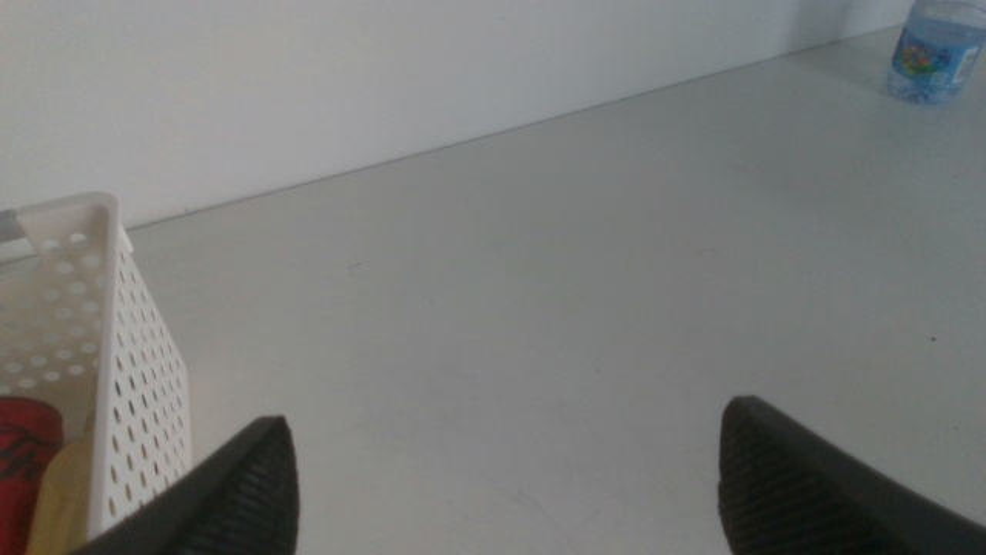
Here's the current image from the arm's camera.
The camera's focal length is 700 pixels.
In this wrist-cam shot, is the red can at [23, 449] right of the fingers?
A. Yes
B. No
B
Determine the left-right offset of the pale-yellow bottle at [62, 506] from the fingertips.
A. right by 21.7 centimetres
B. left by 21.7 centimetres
B
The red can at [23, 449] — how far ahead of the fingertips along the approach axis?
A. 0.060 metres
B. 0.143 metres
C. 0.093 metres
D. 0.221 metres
D
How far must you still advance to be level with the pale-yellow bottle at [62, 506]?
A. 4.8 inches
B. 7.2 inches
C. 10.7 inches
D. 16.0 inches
B
